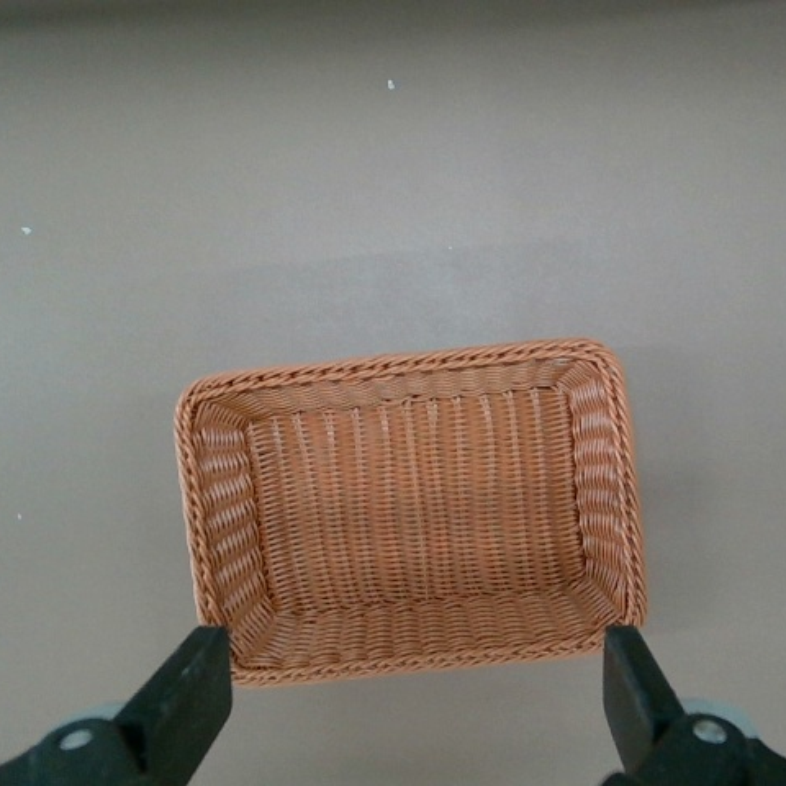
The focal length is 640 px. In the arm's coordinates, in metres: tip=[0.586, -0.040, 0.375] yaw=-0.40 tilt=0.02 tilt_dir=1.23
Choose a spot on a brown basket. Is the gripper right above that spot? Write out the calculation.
Brown basket: at (397, 511)
Spot straight below the gripper: (447, 444)
Gap right in the image ≈ -0.045 m
Gap up in the image ≈ -0.056 m
Image right, in the arm's axes = (cos(yaw), sin(yaw)) = (cos(-0.40), sin(-0.40)) = (0.921, -0.389)
Image up, in the arm's axes = (-sin(yaw), cos(yaw)) = (0.389, 0.921)
Move = gap right × image right + gap up × image up = -0.045 × (0.921, -0.389) + (-0.056) × (0.389, 0.921) = (-0.063, -0.034) m
New position = tip + move = (0.586, -0.040) + (-0.063, -0.034) = (0.523, -0.074) m
Length of the move = √((-0.063)² + (-0.034)²) = 0.072 m
Lined up (within 0.02 m)? 0.072 ≥ 0.02, so no
